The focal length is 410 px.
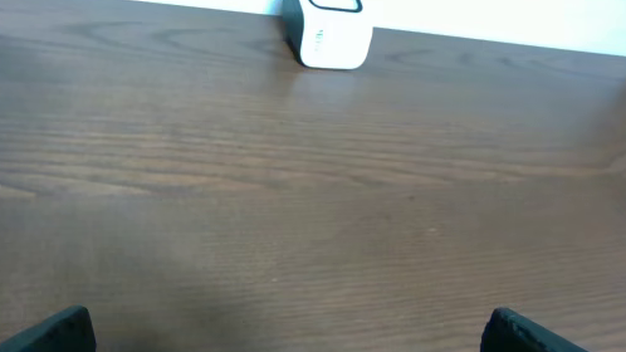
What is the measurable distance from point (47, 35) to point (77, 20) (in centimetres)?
4.8

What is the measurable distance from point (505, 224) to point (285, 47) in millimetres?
329

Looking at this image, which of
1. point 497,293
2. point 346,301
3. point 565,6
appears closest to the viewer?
point 346,301

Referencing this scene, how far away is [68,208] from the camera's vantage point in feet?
0.855

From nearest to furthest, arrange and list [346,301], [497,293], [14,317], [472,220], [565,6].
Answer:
[14,317]
[346,301]
[497,293]
[472,220]
[565,6]

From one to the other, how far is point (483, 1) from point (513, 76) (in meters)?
0.141

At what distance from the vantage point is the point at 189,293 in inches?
9.43

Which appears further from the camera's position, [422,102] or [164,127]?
[422,102]

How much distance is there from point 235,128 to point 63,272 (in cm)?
19.0

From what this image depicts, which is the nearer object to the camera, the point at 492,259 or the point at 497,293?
the point at 497,293

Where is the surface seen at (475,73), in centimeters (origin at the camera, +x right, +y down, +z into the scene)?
(23.6, -14.9, 61.5)

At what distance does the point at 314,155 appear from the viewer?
0.372 meters

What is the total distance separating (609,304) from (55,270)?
0.395 m

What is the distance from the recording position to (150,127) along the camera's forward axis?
13.46 inches

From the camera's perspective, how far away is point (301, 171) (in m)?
0.351

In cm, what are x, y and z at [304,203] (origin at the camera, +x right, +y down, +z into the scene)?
(-0.7, 2.1, 32.3)

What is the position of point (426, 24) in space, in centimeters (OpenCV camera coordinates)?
(18.4, -24.7, 68.6)

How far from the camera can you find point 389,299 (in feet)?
0.905

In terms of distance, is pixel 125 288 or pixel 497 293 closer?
pixel 125 288

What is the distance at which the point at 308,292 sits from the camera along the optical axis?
0.263 m

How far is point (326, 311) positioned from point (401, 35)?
0.520m

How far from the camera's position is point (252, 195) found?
1.032 ft

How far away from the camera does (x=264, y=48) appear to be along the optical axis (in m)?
0.507
